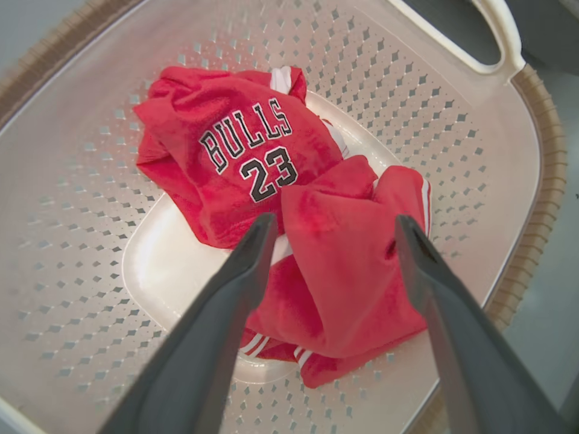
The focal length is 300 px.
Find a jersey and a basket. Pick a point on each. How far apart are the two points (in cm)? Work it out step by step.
Jersey: at (237, 143), depth ≈ 18.1 cm
Basket: at (57, 309), depth ≈ 15.8 cm
Difference across the image ≈ 13.6 cm
Depth difference = 18.1 - 15.8 = 2.3 cm
Distance = √(difference across the image² + depth difference²) = √(13.6² + 2.3²) = 13.8 cm
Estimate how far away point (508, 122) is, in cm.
18.4
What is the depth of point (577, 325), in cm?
32.1
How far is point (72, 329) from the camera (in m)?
0.162
